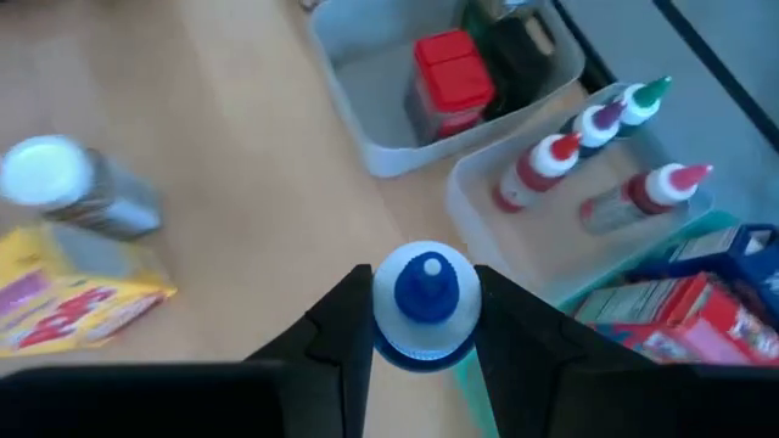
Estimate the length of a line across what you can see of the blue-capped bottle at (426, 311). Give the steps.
Physical span ≈ 3.4 cm
Edges: (426, 241), (426, 370)
Apparent span = 370 − 241 = 129 px
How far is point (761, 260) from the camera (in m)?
0.229
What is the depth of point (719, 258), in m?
0.245
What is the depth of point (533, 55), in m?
0.307
